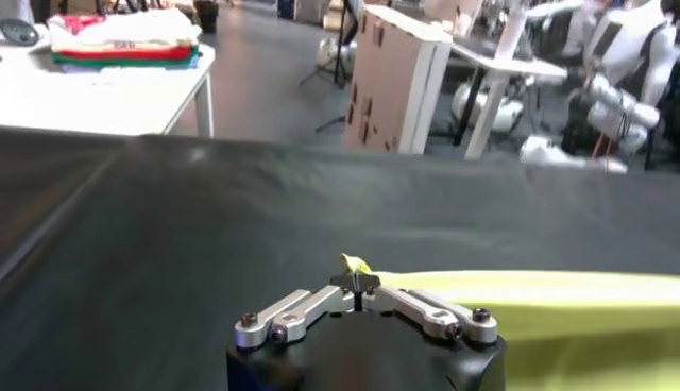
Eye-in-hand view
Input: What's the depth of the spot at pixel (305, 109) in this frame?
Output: 292.2 cm.
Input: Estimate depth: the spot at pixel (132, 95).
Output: 68.8 cm.
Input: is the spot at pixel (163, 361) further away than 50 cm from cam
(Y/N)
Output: N.
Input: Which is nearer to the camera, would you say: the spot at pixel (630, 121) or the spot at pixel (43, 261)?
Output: The spot at pixel (43, 261).
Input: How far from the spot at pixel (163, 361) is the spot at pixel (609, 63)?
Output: 227.2 cm.
